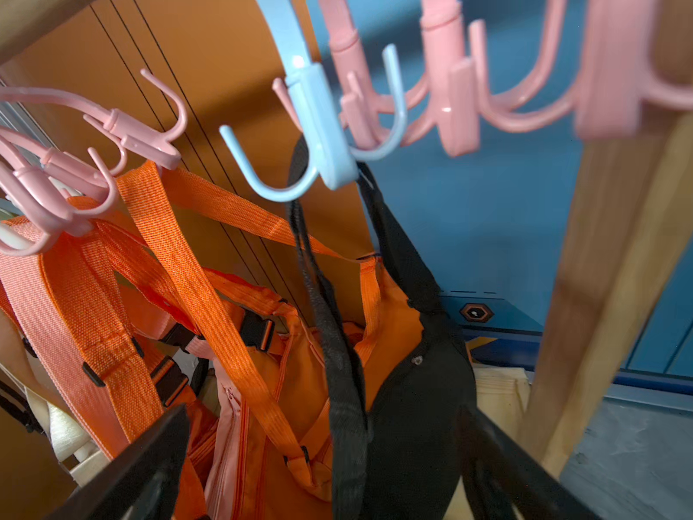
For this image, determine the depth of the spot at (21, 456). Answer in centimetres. Roughly 51.0 cm.
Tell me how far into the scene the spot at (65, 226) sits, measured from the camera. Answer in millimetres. Roughly 141 mm.
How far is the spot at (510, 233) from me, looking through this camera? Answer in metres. Roughly 0.371 m.
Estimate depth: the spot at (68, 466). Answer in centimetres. Roughly 28.8 cm.
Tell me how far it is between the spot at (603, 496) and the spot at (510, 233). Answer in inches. Roughly 12.2 in.
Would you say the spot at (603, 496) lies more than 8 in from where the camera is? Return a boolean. True
